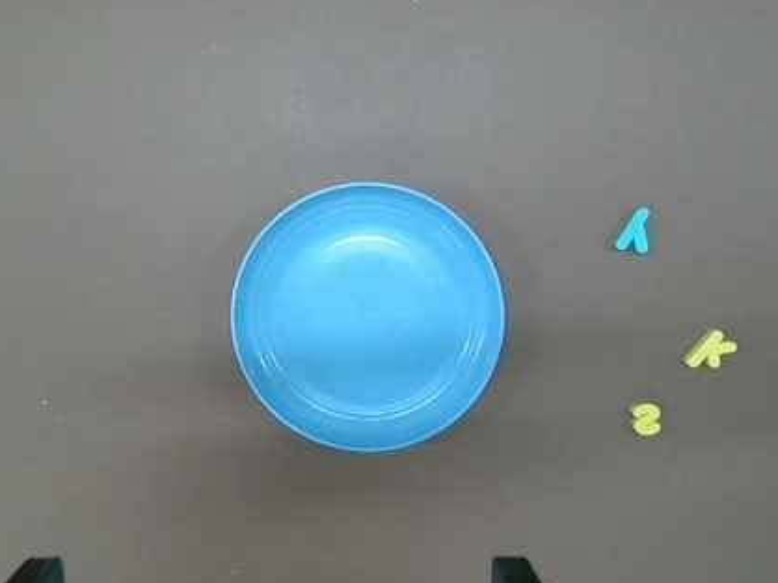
Prompt: With the gripper opened to 30 cm, will the blue plate at x=367, y=319 fit between the fingers? Yes or no?
Response: Yes.

Prompt: How far is the blue plate at x=367, y=319 from me, looking through this camera, in cm?
Response: 54.2 cm.

